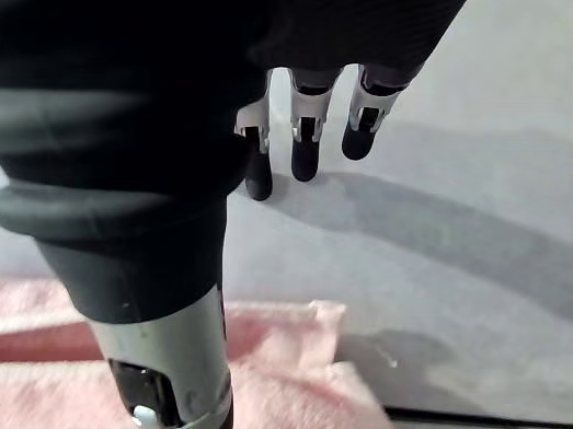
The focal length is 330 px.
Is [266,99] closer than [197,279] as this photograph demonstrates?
No

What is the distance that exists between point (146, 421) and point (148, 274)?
0.038m

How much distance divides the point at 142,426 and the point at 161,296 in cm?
3.6

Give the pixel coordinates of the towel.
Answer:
(285, 418)

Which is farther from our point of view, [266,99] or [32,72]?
[266,99]

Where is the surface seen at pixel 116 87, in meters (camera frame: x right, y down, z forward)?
(-0.021, -0.016, 0.040)

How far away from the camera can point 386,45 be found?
65 mm

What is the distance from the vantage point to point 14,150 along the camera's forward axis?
0.138ft

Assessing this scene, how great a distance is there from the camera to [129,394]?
0.212 feet

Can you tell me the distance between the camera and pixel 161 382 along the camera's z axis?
0.063 metres

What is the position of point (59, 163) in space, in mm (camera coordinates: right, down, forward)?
(-31, -7, 43)

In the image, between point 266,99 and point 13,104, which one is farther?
point 266,99

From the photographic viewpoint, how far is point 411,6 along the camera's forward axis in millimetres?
51

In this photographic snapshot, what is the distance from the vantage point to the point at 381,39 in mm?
63

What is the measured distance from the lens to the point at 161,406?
0.066 meters

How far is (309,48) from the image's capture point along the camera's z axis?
63 millimetres

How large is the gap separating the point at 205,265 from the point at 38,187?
0.093 feet
